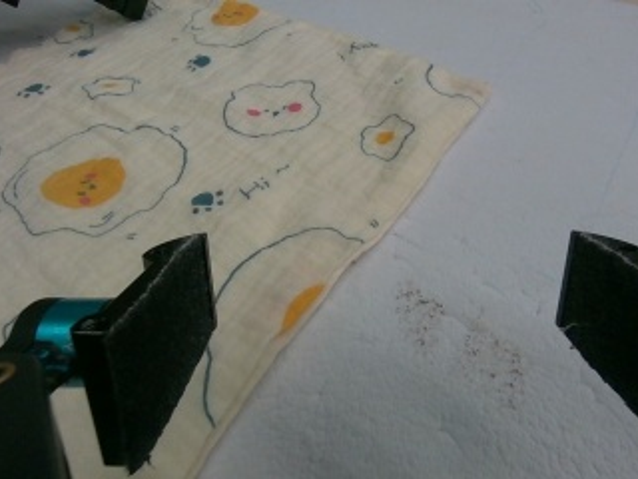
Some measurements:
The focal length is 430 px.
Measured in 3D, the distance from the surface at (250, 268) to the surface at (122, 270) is 51 millimeters.
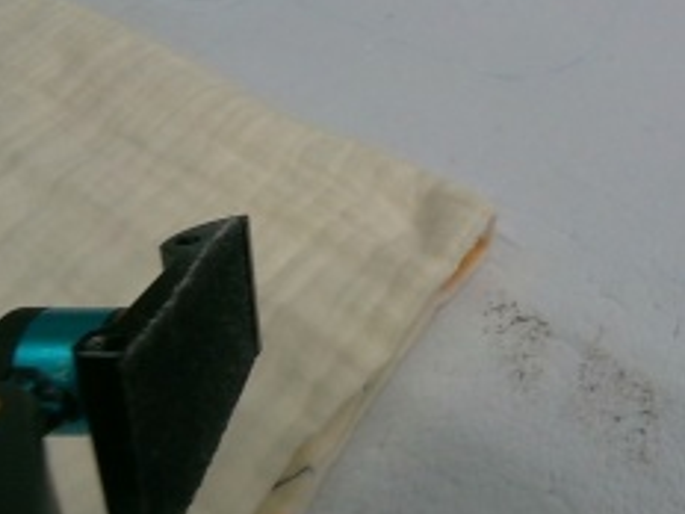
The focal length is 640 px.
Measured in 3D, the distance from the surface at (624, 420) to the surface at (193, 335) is 108 millimeters.
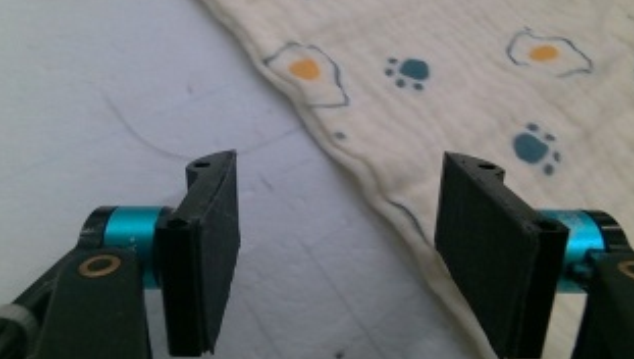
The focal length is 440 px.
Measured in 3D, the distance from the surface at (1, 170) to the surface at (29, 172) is 7 millimeters.
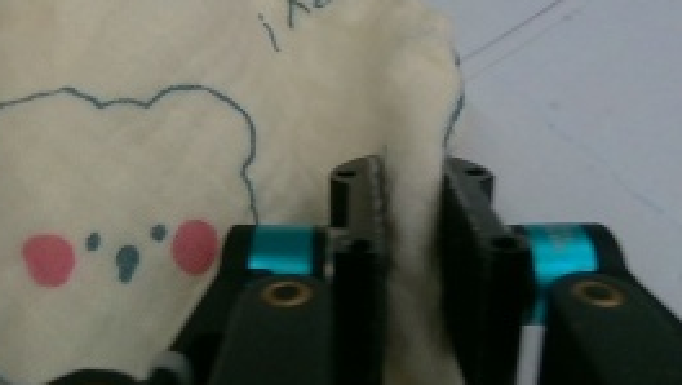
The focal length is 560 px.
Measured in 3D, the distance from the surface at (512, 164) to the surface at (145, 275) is 78 millimeters.
